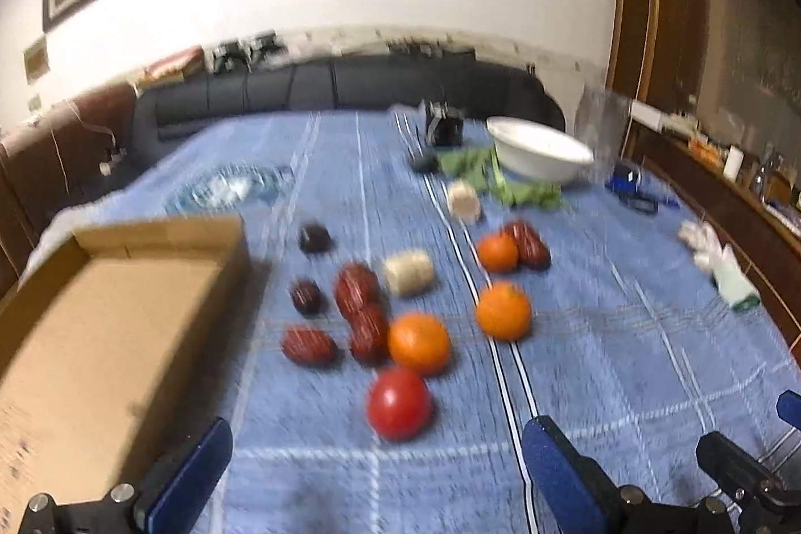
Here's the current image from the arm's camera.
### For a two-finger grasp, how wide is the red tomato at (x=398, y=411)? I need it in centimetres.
It measures about 2.9 centimetres.

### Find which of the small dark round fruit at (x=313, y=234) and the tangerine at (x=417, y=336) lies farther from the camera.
The small dark round fruit is further.

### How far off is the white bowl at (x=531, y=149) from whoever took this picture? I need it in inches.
Depth: 13.4 inches.

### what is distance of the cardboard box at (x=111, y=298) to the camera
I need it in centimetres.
21.8 centimetres, roughly.

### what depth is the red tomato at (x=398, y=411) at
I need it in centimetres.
Estimated at 14.6 centimetres.

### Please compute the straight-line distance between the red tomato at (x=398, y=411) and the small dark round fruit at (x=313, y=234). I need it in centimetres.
Roughly 16.0 centimetres.

